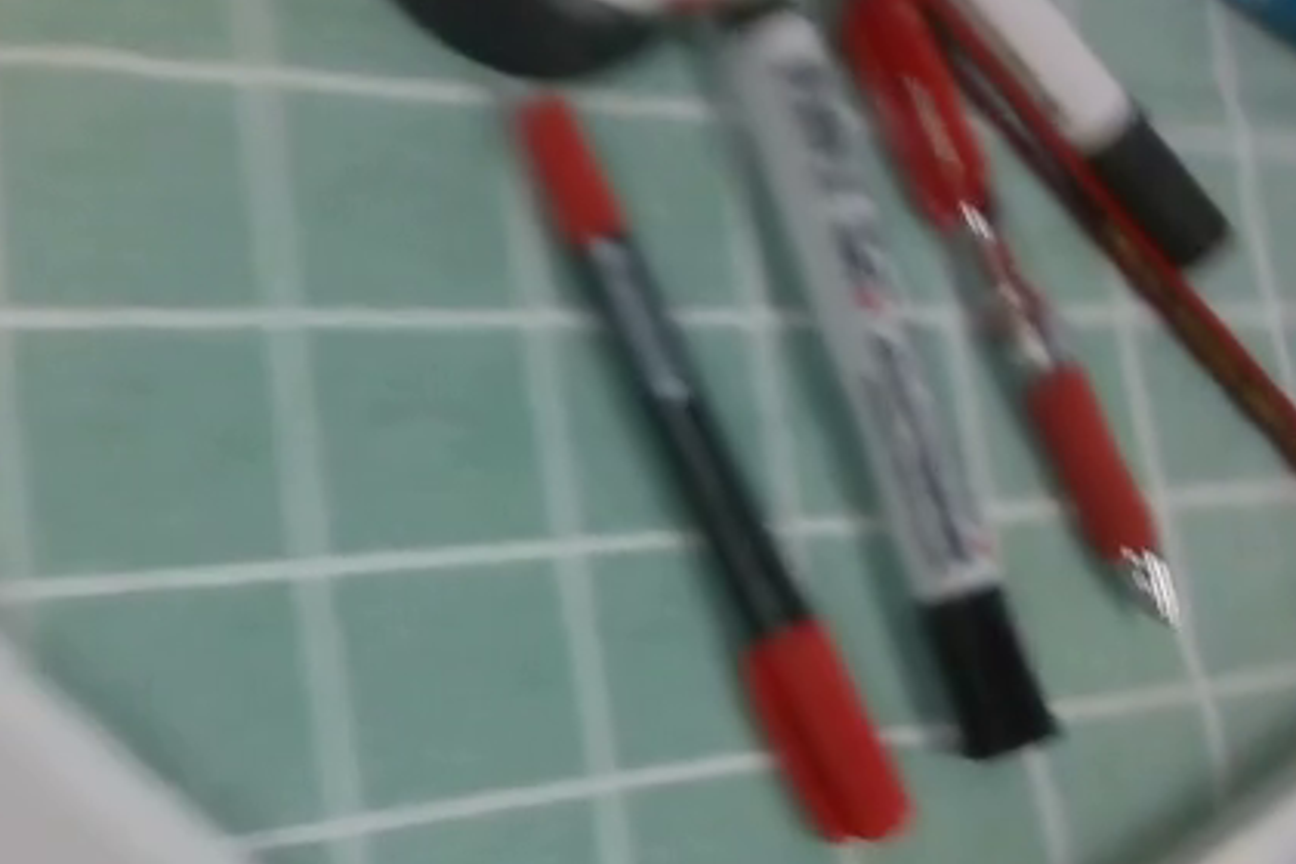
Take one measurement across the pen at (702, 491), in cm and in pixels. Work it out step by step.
True span ≈ 13.3 cm
Edge pixels: (518, 115), (872, 838)
Apparent span = sqrt((872 - 518)^2 + (838 - 115)^2) = 805 px
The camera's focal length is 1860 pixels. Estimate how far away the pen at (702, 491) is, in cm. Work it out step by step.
Depth = focal length * true span / apparent span = 1860 * 13.3 / 805 = 30.7 cm
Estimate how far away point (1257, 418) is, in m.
0.38
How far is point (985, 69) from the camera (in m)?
0.36
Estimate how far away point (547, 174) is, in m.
0.31
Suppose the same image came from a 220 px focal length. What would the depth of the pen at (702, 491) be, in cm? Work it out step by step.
Depth = focal length * true span / apparent span = 220 * 13.3 / 805 = 3.6 cm
